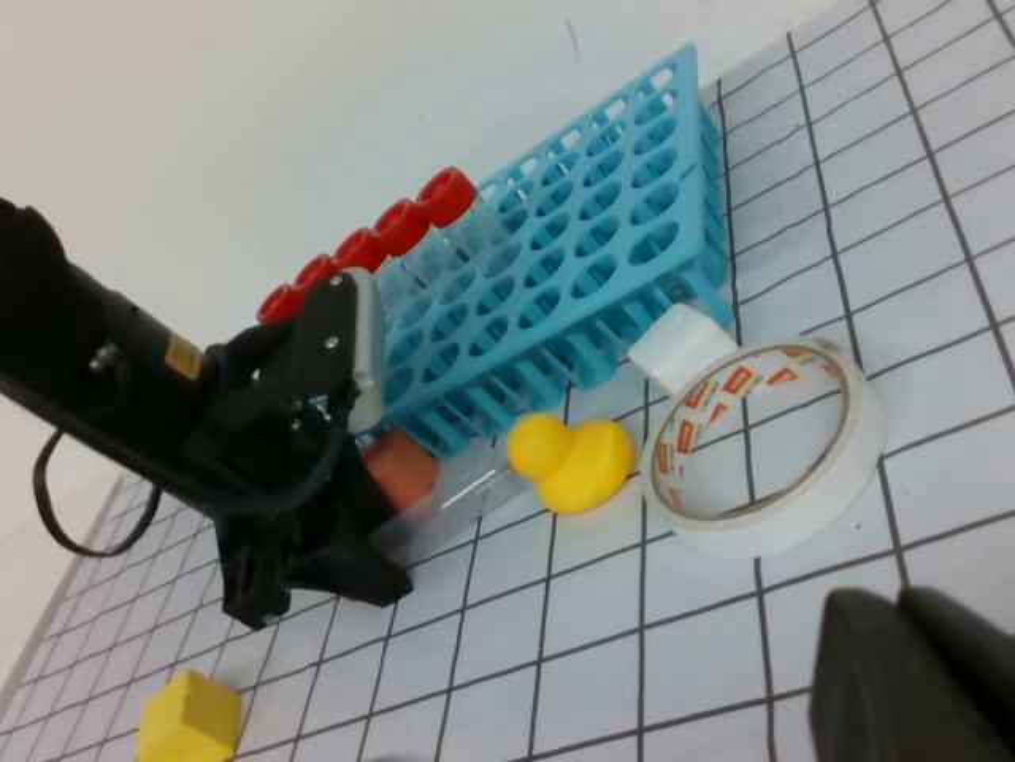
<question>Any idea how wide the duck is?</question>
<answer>I'd put it at 4.7 centimetres.</answer>
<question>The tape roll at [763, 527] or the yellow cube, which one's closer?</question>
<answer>I'd say the tape roll.</answer>
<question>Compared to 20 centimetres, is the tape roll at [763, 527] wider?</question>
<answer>No.</answer>
